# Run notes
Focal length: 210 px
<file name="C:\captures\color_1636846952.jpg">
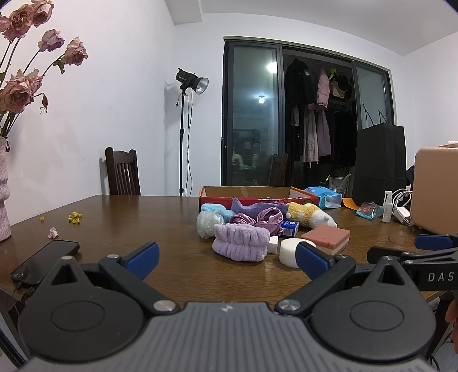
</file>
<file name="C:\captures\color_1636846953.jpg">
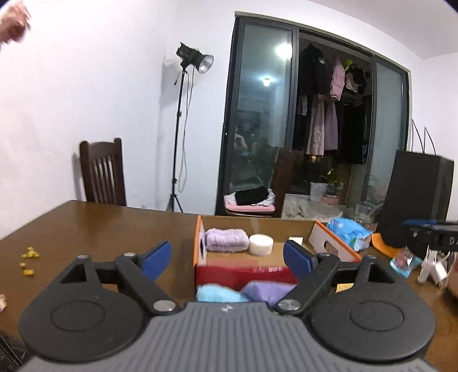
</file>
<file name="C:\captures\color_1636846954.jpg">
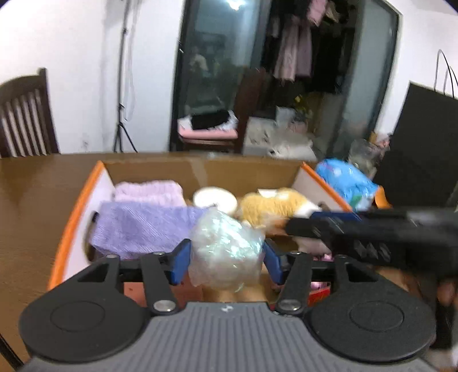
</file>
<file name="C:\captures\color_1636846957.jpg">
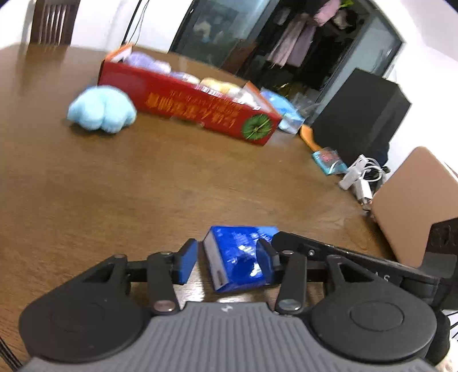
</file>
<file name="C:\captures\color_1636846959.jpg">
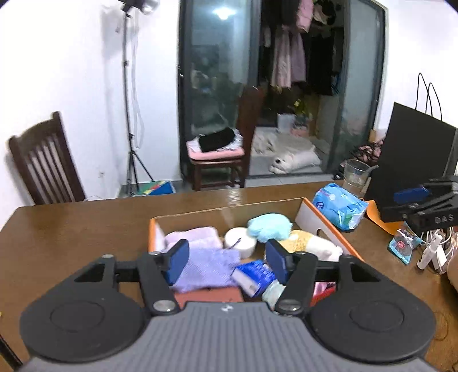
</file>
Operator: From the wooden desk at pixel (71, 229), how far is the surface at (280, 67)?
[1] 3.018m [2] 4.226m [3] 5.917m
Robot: 1
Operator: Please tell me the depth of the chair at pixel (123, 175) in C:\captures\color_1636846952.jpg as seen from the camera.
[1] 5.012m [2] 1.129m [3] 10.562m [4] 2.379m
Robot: 2
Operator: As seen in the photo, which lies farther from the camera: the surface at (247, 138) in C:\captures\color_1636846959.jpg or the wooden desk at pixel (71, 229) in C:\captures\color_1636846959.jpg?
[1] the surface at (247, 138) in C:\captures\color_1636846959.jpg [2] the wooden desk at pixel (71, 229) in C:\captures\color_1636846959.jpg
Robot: 1
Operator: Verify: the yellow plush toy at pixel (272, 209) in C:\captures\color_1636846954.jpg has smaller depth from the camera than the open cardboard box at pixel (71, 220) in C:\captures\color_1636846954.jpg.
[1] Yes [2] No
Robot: 2
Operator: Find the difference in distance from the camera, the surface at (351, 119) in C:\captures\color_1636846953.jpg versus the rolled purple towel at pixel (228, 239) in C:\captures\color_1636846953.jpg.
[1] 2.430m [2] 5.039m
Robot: 1
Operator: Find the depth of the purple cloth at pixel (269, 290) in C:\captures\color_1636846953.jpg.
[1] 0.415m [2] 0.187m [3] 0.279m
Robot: 3
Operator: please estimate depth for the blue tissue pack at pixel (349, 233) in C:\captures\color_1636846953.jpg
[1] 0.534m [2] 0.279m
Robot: 1
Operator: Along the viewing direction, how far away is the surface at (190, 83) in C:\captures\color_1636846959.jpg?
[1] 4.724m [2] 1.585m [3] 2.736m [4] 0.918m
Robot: 2
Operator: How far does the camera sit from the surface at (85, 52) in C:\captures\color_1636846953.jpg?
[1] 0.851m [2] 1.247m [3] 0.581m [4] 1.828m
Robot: 3
